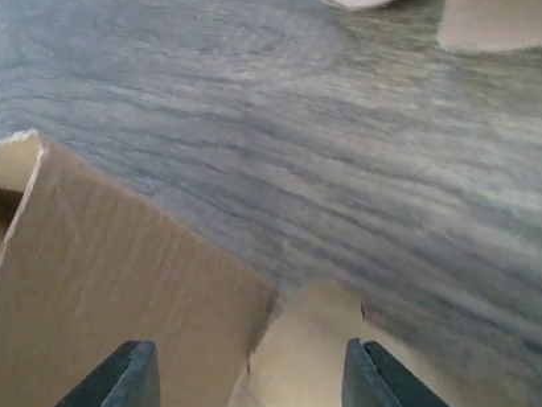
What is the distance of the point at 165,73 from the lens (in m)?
0.238

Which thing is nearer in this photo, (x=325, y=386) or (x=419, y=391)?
(x=419, y=391)

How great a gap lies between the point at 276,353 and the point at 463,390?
0.174 feet

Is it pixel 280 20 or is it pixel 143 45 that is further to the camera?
pixel 143 45

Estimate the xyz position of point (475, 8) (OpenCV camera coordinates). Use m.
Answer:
(0.061, -0.058, 0.154)

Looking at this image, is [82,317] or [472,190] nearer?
[82,317]

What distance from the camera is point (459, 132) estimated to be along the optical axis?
15.7cm

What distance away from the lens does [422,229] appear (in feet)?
0.497

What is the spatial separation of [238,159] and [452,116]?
0.077 meters

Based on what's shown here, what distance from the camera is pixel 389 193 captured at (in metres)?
0.161

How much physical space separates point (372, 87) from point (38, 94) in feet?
0.661

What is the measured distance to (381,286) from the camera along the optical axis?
0.151m

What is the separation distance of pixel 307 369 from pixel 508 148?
3.35 inches

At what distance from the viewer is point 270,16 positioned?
0.218m

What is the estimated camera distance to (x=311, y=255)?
0.165 m

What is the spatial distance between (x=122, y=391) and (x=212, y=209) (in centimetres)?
12.3

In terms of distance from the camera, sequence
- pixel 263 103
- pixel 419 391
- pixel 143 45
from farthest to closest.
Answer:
pixel 143 45 > pixel 263 103 > pixel 419 391

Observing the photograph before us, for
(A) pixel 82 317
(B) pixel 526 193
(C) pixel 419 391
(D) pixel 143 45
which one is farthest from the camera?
(D) pixel 143 45

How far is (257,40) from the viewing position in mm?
217

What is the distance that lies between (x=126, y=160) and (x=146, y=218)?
0.383ft

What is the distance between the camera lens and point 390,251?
0.153 metres

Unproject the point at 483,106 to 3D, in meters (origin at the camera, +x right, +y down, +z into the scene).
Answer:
(0.064, -0.029, 0.157)

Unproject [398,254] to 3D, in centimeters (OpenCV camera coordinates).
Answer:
(3.7, 1.5, 15.2)
